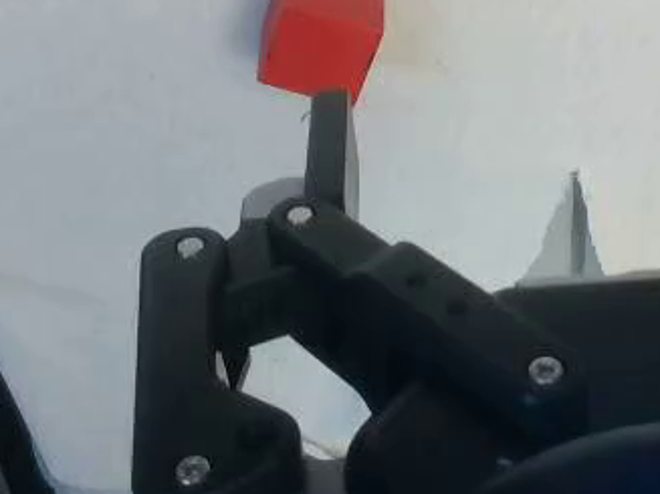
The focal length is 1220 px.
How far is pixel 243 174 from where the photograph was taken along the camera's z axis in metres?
0.706

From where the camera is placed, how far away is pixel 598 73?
25.35 inches

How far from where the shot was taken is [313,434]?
875 mm

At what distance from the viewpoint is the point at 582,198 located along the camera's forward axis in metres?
0.701

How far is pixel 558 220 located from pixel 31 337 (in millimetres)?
350

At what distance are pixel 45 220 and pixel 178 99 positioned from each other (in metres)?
0.127

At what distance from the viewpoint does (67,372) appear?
83.9 cm

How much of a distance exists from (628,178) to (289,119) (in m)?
0.196

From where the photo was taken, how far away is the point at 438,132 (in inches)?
26.63

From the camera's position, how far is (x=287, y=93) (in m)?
0.664

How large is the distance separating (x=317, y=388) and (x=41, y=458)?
0.726 feet

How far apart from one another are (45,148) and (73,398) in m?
0.225

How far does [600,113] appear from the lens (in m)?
0.662

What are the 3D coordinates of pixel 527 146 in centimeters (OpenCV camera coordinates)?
(11.0, -5.7, 68.0)

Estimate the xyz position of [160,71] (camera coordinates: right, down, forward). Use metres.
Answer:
(-0.089, -0.092, 0.658)

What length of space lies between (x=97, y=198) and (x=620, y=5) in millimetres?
316

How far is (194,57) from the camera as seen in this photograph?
2.133ft

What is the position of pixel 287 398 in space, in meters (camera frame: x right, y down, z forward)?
(-0.029, 0.105, 0.848)
